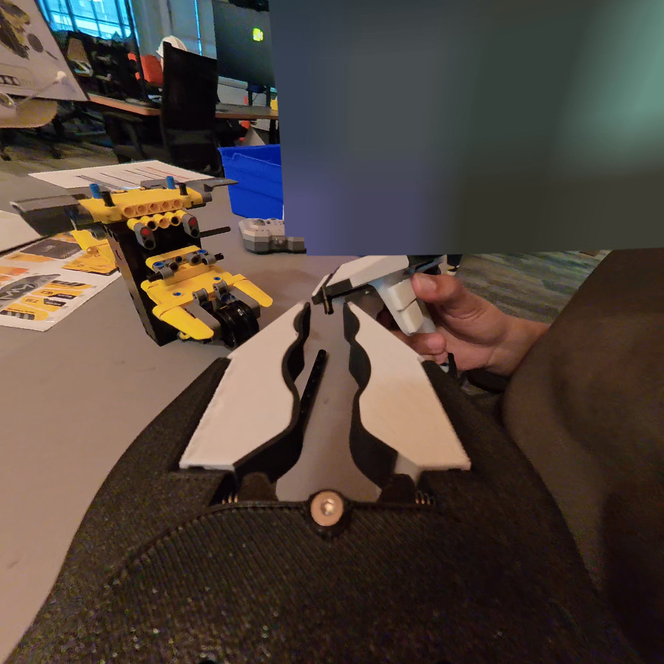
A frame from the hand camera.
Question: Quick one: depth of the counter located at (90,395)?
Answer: 0.204 m

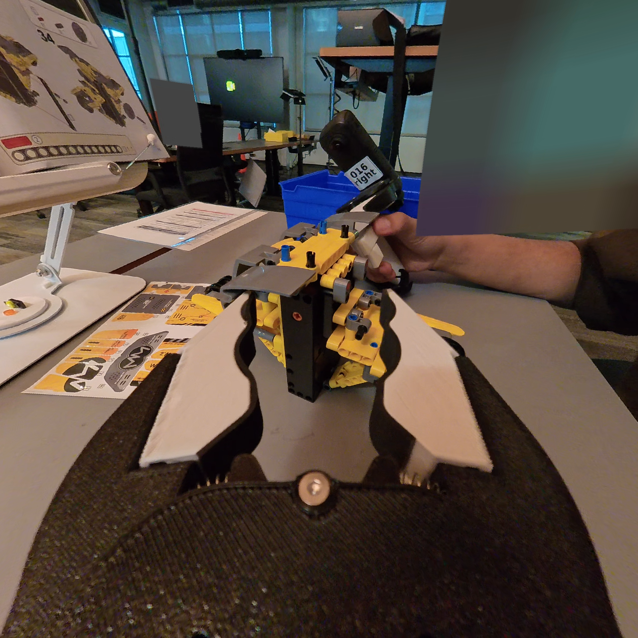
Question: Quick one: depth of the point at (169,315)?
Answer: 0.309 m

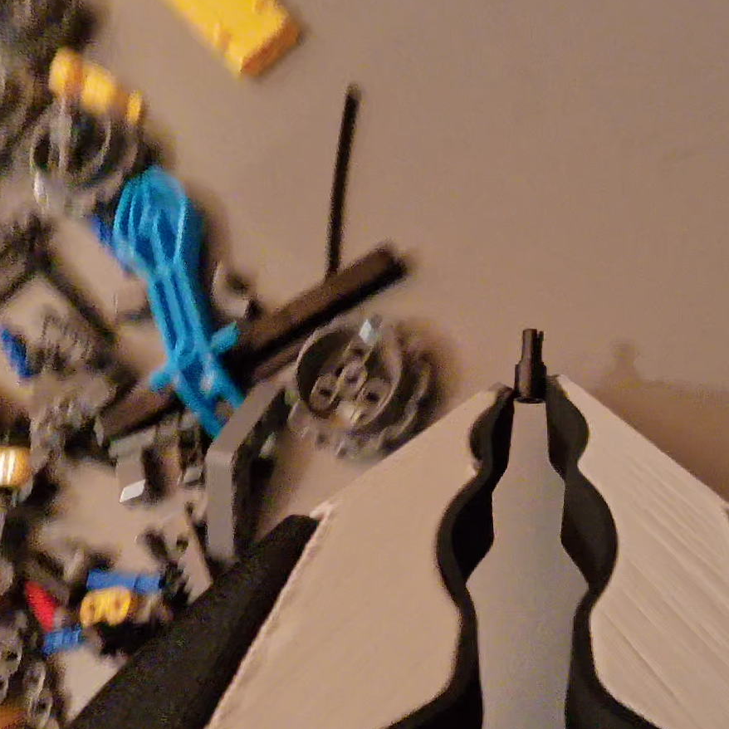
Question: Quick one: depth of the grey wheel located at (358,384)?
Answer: 0.183 m

